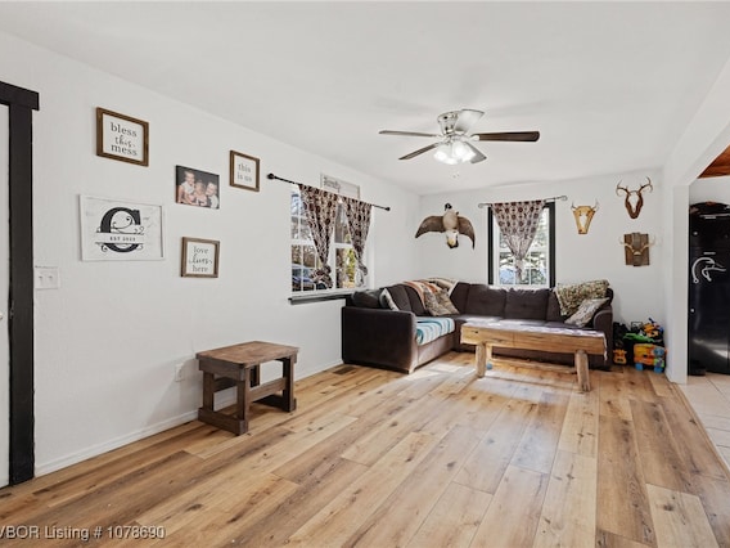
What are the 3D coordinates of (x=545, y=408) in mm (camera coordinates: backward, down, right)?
(-3159, 1096, 1477)

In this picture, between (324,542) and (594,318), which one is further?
(594,318)

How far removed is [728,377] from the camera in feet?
12.7

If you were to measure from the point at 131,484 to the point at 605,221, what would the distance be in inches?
217

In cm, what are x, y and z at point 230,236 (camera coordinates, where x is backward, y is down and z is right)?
(-328, -31, -110)

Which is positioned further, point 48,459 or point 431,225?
point 431,225

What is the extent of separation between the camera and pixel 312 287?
434 cm

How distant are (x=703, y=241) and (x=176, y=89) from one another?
520 centimetres

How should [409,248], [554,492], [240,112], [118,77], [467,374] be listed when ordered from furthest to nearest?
[409,248], [467,374], [240,112], [118,77], [554,492]

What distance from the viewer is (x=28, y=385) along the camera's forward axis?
2.17 m

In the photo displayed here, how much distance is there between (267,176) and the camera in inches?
143

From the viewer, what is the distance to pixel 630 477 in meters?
2.10

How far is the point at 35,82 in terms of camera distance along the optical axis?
2197 mm

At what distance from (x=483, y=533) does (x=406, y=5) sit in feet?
7.74

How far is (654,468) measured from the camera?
7.17 ft

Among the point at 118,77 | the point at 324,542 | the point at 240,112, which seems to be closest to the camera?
the point at 324,542

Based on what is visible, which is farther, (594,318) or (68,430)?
(594,318)

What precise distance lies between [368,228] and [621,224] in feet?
10.5

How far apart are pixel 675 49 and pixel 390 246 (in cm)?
383

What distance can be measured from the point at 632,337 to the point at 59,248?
207 inches

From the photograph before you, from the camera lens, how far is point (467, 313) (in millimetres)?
5586

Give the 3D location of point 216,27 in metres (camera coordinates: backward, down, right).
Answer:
(-1.98, -1.22, -0.74)

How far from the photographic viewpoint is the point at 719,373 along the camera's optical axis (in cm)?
399
